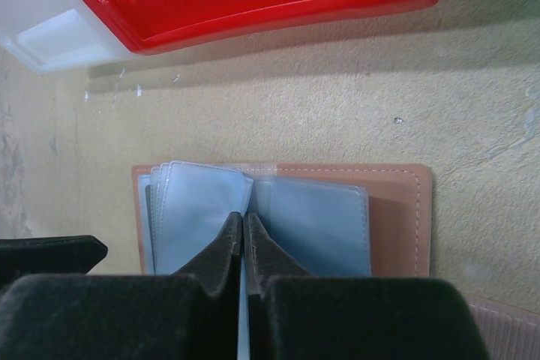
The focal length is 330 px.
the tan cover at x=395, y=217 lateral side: right
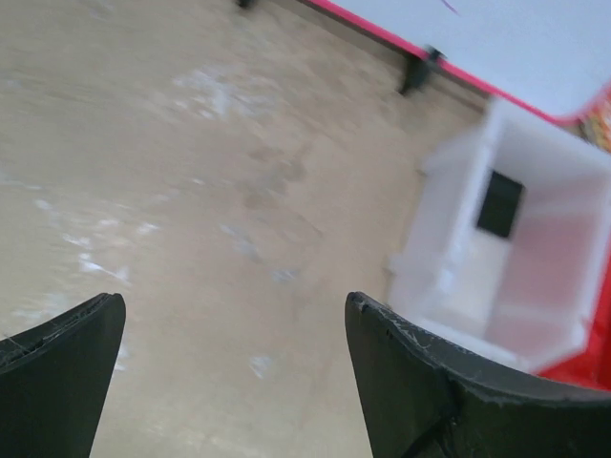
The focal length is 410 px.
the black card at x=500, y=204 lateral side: right
